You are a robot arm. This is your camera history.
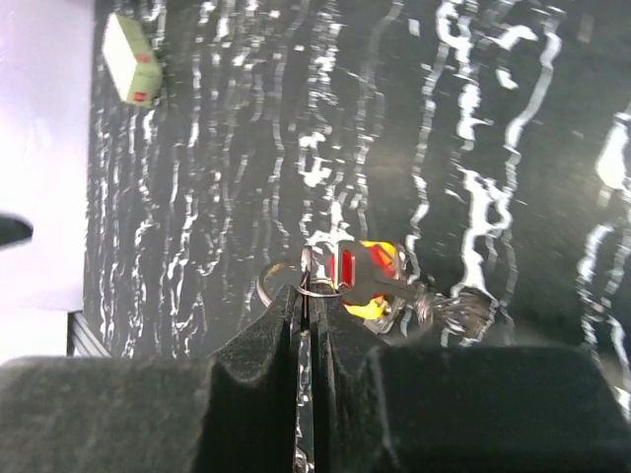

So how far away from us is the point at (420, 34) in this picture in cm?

22.9 centimeters from the camera.

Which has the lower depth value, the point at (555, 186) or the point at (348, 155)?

That's the point at (555, 186).

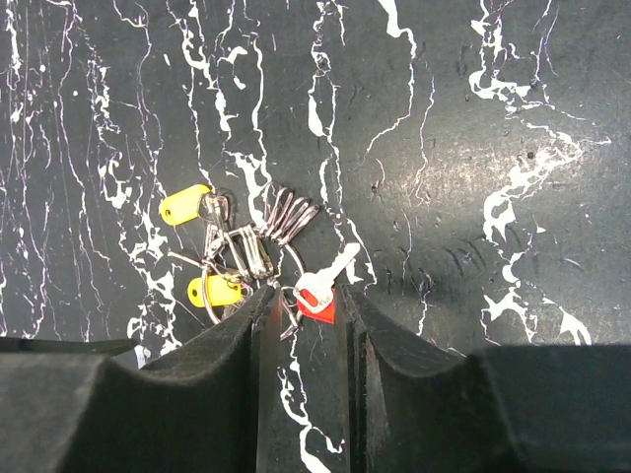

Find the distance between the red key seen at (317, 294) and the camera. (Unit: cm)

24.9 centimeters or so.

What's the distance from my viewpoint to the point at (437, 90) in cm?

Estimated at 22.1 centimeters.

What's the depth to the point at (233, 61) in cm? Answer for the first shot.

It's 36.5 centimeters away.

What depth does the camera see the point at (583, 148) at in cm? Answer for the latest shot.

Approximately 19.7 centimeters.

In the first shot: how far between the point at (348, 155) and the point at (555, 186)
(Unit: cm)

roughly 13.0 centimeters

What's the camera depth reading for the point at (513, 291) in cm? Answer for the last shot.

Roughly 21.3 centimeters.

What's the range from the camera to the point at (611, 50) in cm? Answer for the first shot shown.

Around 16.6 centimeters.

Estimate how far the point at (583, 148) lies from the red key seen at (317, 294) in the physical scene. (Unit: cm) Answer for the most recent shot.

~16.7 centimeters

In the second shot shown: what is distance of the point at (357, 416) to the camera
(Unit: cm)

Somewhere near 10.4 centimeters.

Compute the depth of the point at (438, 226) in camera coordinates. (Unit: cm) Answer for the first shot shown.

The camera is 22.3 centimeters from the point at (438, 226).

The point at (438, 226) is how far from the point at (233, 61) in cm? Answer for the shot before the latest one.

My estimate is 26.1 centimeters.

